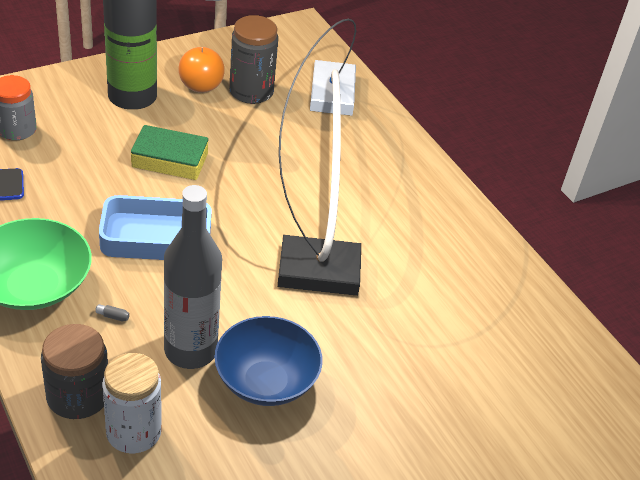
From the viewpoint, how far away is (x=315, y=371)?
1.44m

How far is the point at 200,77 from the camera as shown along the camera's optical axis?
186.0cm

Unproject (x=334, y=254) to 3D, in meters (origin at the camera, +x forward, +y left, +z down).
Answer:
(1.613, -0.022, 0.022)

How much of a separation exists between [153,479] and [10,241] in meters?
0.46

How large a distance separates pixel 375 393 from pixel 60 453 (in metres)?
0.43

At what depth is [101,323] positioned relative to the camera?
4.943ft

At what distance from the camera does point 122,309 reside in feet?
4.95

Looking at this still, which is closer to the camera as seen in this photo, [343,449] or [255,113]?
[343,449]

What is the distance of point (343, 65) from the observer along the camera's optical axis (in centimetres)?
189.7

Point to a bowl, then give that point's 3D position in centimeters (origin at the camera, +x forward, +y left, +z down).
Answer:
(40, 262), at (157.1, 42.1, 3.4)

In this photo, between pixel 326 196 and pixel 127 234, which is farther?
pixel 326 196

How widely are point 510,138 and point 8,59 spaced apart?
1439 mm

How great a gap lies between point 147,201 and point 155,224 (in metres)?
0.04

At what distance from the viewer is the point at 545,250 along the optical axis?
263.2 centimetres

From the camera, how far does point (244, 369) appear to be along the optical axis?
1469 millimetres

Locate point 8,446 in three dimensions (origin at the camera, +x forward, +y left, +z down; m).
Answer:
(2.075, 0.620, 0.411)

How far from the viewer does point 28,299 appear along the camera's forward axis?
151.9 cm

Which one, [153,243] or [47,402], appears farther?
[153,243]
